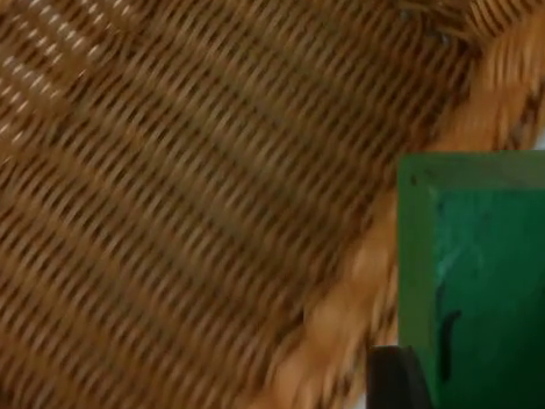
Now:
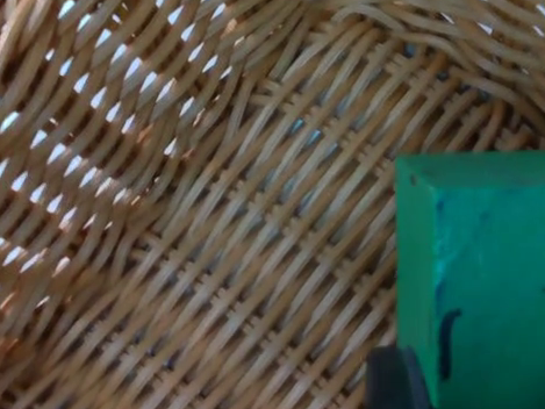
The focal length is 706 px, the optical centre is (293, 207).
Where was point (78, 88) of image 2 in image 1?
out of view
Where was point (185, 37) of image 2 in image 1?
out of view
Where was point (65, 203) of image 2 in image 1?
[98, 9]
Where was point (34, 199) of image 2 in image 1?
[83, 3]
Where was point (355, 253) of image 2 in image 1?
[259, 43]
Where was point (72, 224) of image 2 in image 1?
[101, 23]
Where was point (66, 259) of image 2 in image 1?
[96, 47]
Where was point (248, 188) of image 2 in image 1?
[198, 10]
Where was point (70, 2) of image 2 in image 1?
out of view
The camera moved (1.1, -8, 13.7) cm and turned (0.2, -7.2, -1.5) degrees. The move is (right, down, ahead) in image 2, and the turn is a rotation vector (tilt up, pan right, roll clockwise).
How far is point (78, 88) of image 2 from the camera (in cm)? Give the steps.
Same point in image 1: out of view, so can't triangulate
Estimated depth: about 14.7 cm
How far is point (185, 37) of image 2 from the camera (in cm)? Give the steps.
Same point in image 1: out of view, so can't triangulate
Estimated depth: about 16.0 cm
